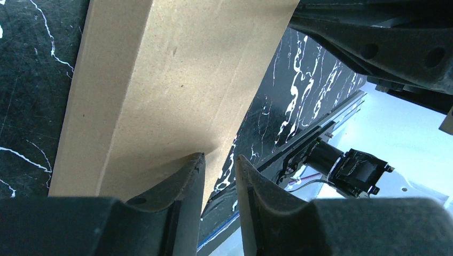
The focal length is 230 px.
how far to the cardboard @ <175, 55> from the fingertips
Estimated at 3.0 inches.
